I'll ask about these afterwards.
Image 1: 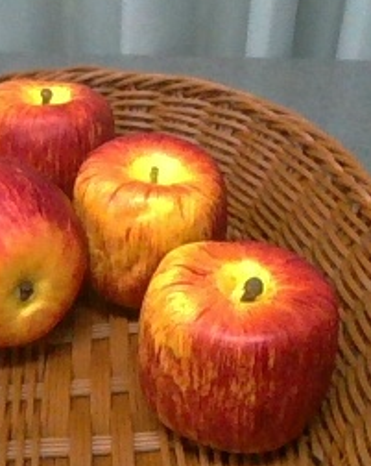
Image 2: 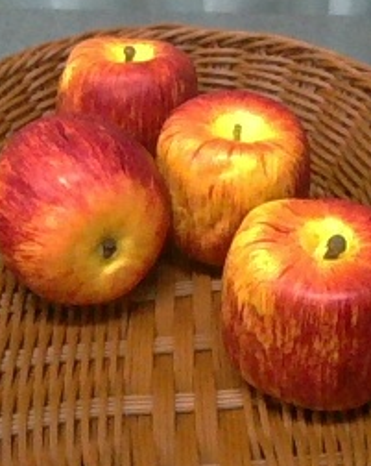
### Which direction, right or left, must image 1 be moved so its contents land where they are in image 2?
right

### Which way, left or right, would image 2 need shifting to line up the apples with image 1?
left

